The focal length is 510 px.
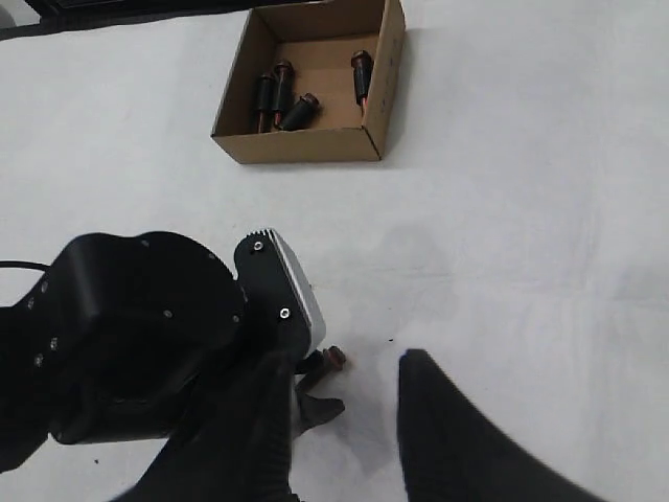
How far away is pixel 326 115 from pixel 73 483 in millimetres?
381

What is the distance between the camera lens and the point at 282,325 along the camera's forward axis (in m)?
0.24

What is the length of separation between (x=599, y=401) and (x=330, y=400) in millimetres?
172

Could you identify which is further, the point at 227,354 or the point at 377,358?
the point at 377,358

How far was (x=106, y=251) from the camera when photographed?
0.597ft

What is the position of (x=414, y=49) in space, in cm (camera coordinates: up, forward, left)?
(16.9, 48.5, -6.9)

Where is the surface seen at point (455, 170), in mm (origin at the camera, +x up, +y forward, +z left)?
(48, 422, -94)

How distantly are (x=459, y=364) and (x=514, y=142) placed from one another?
183 mm

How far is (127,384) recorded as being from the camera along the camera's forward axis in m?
0.19

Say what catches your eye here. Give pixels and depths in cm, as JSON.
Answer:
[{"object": "box", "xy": [298, 146], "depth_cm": 45.4}]

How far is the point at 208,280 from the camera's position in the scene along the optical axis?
0.711 ft

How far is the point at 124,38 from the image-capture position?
63.7 cm

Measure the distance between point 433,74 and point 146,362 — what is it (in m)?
0.37

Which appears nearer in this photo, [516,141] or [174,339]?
[174,339]

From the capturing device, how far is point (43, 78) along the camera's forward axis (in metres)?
0.66

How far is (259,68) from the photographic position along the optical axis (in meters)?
0.51

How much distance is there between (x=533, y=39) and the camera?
1.469ft

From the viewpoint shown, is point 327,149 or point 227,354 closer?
point 227,354
